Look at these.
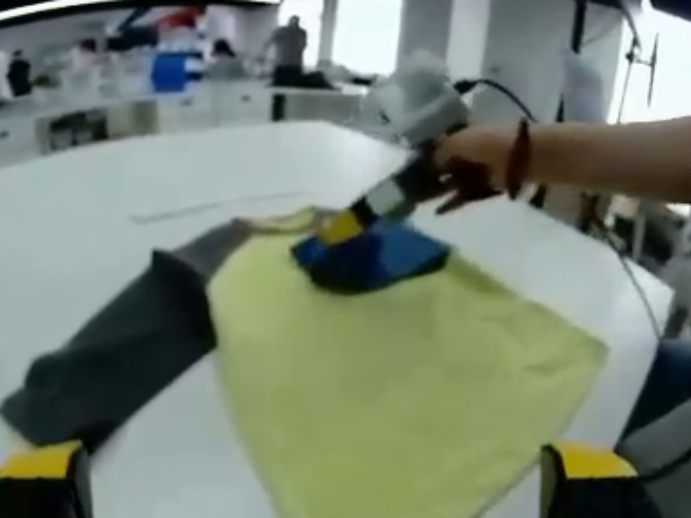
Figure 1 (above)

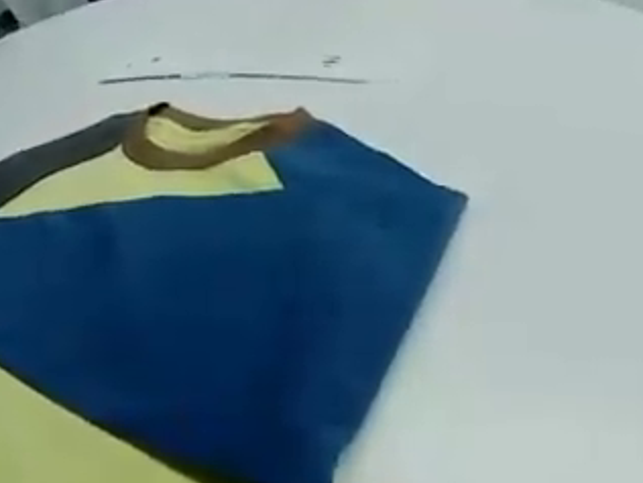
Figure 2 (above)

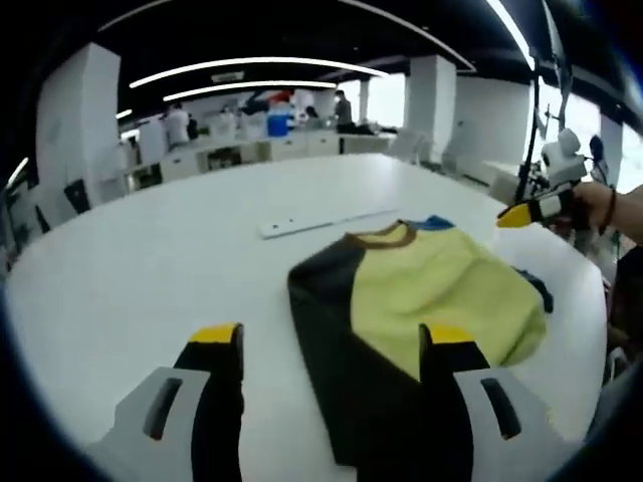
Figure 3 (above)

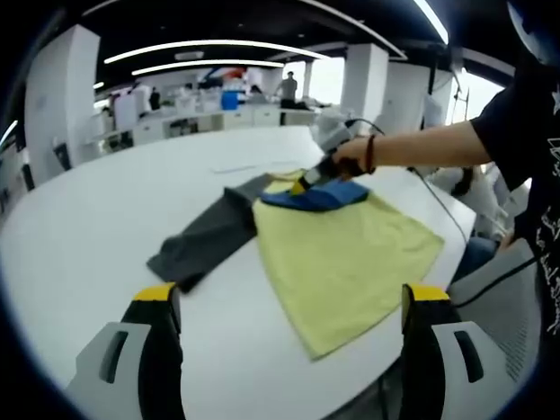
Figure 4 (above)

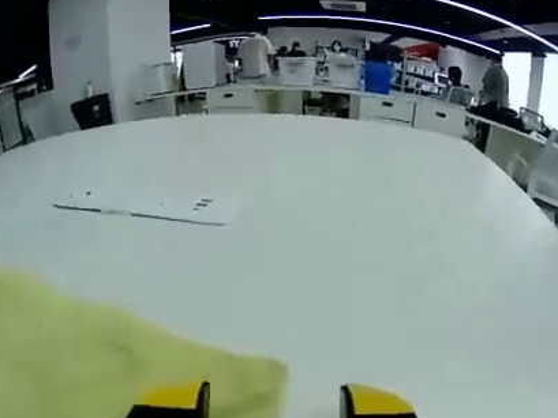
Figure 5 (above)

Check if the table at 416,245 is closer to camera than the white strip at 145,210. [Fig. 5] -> yes
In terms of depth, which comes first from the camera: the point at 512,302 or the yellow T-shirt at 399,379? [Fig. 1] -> That would be the yellow T-shirt at 399,379.
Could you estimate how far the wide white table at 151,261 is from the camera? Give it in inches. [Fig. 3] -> Looks like 10.4 inches.
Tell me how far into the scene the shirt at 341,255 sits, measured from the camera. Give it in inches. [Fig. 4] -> Its depth is about 11.5 inches.
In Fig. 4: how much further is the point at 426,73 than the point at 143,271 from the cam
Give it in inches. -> The point at 426,73 is 96.3 inches farther back.
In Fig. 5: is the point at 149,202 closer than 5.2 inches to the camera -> no
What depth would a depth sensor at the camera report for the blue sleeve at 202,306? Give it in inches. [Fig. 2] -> Close to 6.4 inches.
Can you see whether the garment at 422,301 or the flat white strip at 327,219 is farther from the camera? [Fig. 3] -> The flat white strip.
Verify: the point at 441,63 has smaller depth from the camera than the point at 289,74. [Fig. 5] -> no
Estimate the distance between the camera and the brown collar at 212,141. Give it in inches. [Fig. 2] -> Close to 10.2 inches.
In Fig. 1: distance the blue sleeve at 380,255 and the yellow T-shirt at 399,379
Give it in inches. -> Close to 7.4 inches.
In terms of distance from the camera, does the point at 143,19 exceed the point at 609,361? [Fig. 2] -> yes
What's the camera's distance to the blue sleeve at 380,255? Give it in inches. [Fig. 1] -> The depth is 17.9 inches.
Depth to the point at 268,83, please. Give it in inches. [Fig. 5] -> Looks like 87.2 inches.
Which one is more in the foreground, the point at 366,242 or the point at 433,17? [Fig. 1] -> It looks like the point at 366,242 is nearer.
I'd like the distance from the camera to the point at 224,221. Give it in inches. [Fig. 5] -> Somewhere near 10.8 inches.
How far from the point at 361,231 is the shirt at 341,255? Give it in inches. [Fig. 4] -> 3.4 inches or so.
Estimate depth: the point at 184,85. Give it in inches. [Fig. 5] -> Depth: 89.6 inches.
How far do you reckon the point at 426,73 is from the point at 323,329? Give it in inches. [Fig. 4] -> roughly 219.1 inches
